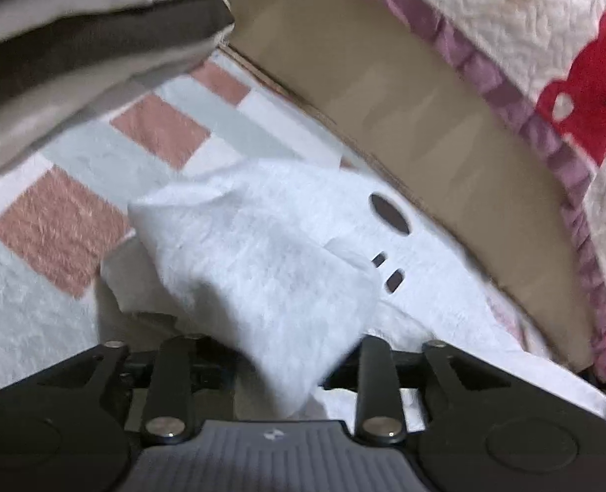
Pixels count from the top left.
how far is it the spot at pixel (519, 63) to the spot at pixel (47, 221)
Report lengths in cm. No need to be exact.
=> around 52 cm
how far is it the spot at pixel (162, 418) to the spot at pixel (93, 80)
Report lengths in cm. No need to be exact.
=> around 23 cm
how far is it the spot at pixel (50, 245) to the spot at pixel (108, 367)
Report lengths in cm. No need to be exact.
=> around 15 cm
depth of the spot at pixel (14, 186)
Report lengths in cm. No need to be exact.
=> around 18 cm
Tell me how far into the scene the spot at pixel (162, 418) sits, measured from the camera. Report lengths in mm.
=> around 63 mm
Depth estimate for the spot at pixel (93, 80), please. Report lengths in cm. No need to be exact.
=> around 20 cm
